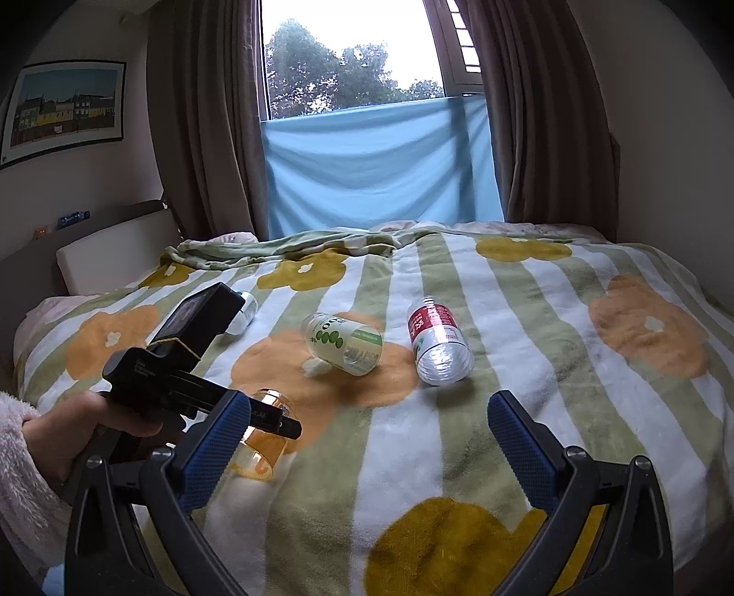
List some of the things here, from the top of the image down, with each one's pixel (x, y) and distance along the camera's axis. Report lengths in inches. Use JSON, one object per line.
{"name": "light blue cloth", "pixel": [430, 159], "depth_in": 43.1}
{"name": "white plastic bottle", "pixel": [355, 348], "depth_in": 12.9}
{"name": "clear bottle with red label", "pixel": [442, 355], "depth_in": 11.6}
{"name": "orange transparent cup", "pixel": [264, 454], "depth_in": 8.3}

